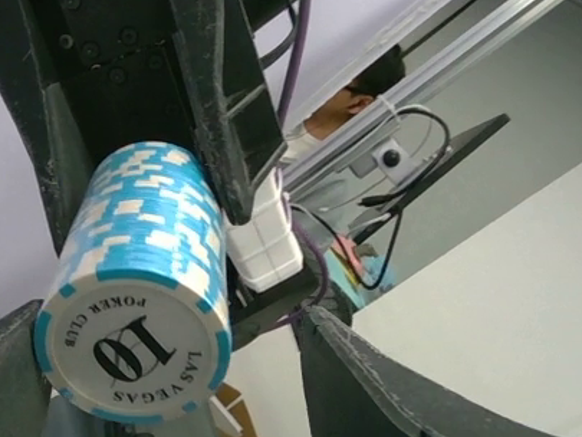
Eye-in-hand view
Let me know the depth of point (157, 360). A rough figure will do.
5 inches
Let me know the depth of point (121, 293). A rough figure will do.
4 inches
Let me know the depth of point (332, 19). A rough figure will do.
34 inches
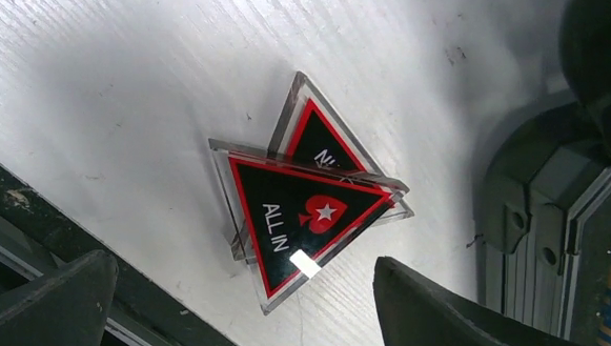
Let me know the depth of point (201, 155). A rough figure will do.
6 inches
Let me know the depth of point (505, 326). A rough figure will do.
3 inches
Let me know the depth of point (145, 344). A rough figure will do.
7 inches
